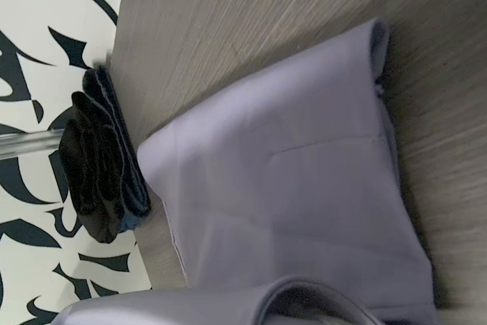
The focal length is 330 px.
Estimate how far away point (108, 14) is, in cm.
48.0
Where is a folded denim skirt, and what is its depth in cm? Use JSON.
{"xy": [125, 159], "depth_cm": 55.5}
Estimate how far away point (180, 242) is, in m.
0.374
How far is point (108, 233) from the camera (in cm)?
63.7
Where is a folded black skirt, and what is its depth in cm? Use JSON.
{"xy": [88, 171], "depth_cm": 55.1}
